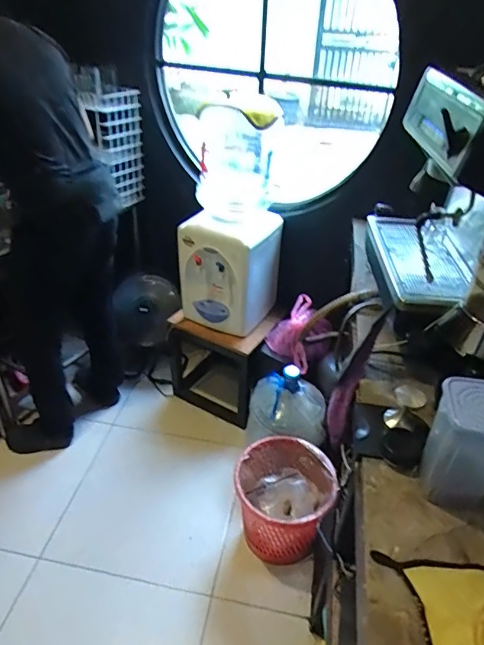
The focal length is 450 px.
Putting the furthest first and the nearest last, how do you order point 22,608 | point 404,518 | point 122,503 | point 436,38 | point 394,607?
point 122,503, point 22,608, point 436,38, point 404,518, point 394,607

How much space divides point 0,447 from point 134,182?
1.27 m

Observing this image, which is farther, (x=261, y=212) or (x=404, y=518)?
(x=261, y=212)

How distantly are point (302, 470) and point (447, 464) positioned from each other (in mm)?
963

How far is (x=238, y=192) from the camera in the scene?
5.601 ft

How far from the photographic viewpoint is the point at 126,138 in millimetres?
1911

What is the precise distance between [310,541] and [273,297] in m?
0.94

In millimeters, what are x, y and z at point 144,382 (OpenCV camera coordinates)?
(-499, 308, 2326)

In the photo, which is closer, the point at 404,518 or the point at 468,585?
the point at 468,585

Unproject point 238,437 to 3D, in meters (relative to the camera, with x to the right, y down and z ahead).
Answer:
(-0.014, 0.496, 1.953)

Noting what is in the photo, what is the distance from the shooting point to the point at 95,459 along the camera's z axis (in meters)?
1.98

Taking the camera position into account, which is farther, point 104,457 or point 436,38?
point 104,457

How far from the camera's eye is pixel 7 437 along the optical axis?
1.90 metres

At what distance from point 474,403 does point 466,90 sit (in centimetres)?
65.2

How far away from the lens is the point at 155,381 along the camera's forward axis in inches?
90.40

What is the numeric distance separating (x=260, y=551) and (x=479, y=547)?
99.5 centimetres

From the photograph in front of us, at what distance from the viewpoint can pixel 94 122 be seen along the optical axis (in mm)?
1761

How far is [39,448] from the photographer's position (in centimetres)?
189.6

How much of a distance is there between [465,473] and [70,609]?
1378 mm

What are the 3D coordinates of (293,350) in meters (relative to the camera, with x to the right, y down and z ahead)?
(0.202, 0.108, 1.785)

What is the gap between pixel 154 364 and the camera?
2321 mm

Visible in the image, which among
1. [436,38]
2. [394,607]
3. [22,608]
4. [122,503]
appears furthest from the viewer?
[122,503]

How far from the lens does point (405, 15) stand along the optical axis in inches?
50.13
